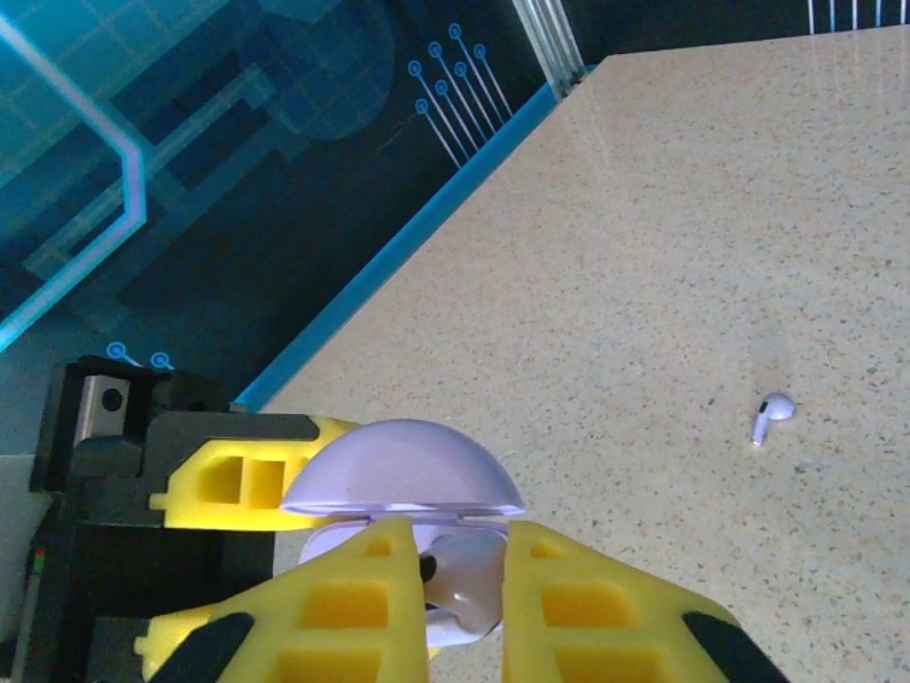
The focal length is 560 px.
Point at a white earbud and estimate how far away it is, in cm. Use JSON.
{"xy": [771, 411], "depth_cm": 31.4}
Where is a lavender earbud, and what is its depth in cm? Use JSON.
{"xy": [478, 584], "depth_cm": 8.6}
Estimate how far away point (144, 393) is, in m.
0.153
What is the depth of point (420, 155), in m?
0.715
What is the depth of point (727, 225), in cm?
43.5
